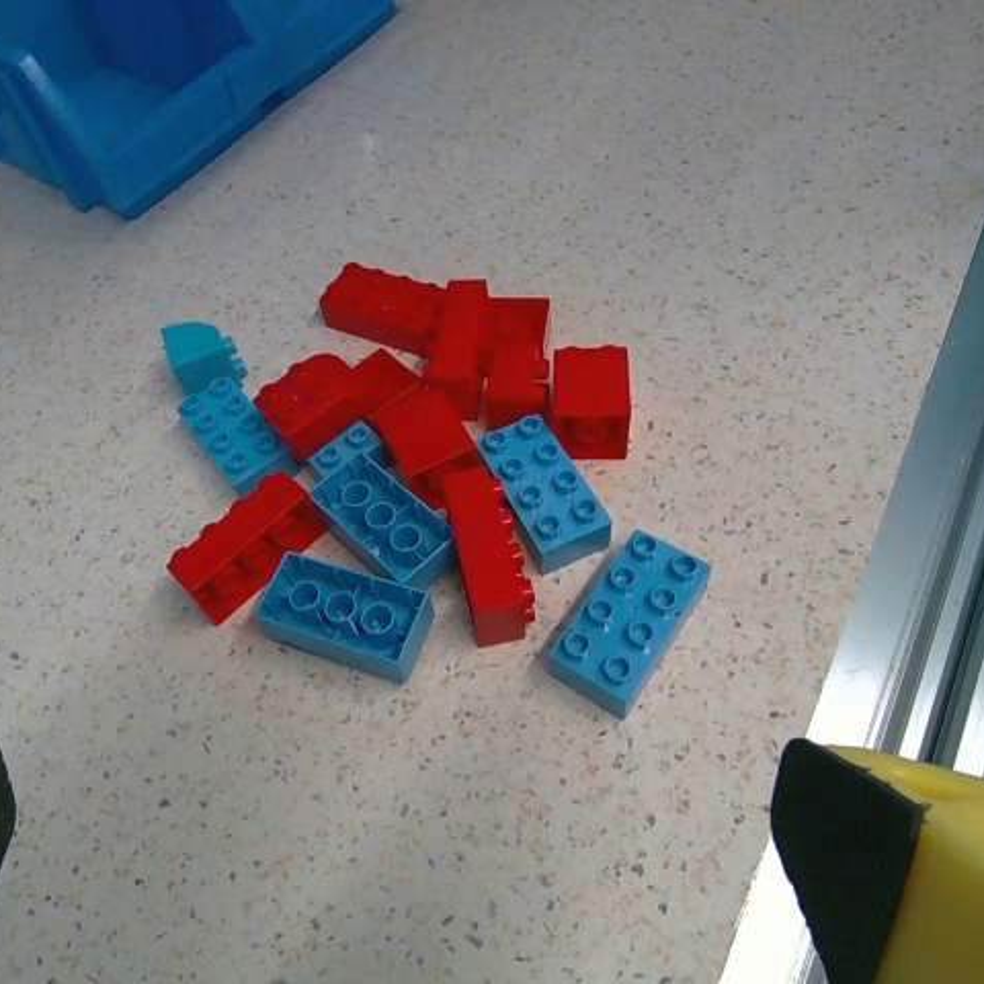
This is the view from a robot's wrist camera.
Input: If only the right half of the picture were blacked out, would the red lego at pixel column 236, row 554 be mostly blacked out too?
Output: no
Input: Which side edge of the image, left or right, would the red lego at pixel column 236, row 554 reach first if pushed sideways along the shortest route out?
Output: left
